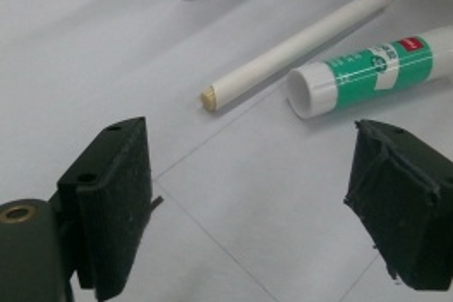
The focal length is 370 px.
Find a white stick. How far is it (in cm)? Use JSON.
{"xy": [246, 78], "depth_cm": 19.2}
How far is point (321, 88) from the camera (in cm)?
17.3
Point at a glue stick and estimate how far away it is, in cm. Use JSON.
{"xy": [332, 83], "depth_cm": 17.4}
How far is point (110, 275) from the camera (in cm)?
8.5
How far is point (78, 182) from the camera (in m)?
0.079
